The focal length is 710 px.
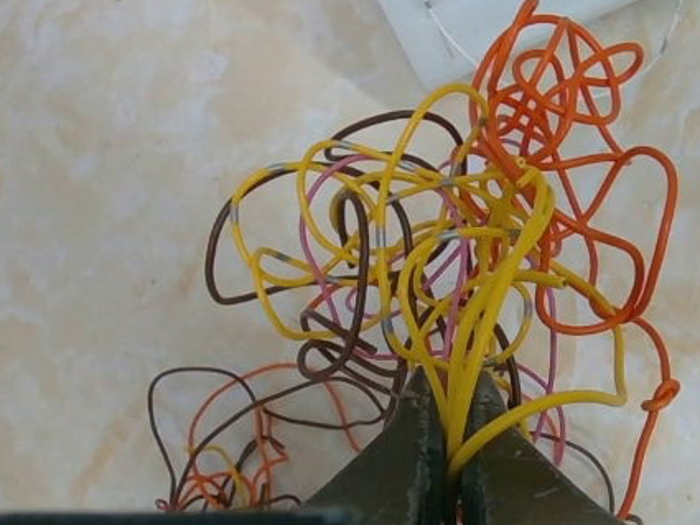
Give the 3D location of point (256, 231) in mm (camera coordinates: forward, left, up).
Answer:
(336, 41, 14)

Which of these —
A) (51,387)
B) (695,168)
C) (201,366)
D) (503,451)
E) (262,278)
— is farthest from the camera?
(51,387)

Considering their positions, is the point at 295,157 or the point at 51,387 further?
the point at 51,387

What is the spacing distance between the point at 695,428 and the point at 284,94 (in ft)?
0.75

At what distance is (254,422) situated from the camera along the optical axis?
32.6 cm

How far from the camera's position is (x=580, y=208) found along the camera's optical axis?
27.8 cm

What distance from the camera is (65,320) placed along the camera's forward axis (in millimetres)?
373

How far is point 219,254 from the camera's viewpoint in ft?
1.12

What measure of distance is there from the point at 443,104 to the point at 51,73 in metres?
0.21

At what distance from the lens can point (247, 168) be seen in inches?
13.43

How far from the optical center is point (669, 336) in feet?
0.85

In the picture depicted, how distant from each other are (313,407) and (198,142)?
0.14 metres

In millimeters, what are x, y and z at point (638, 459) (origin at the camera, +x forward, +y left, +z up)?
(259, -111, -77)

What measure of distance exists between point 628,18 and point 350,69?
121mm

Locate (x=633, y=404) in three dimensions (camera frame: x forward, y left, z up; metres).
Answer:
(0.263, -0.111, -0.055)

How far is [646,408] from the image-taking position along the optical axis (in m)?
0.26

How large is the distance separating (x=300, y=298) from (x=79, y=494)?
0.491 ft

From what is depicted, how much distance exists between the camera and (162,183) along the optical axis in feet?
1.18

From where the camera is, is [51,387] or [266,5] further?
[51,387]

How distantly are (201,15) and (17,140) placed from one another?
0.393ft

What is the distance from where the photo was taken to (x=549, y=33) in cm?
26.4

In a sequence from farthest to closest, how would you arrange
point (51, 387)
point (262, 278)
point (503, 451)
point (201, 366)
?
point (51, 387) → point (201, 366) → point (262, 278) → point (503, 451)

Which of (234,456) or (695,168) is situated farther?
(234,456)
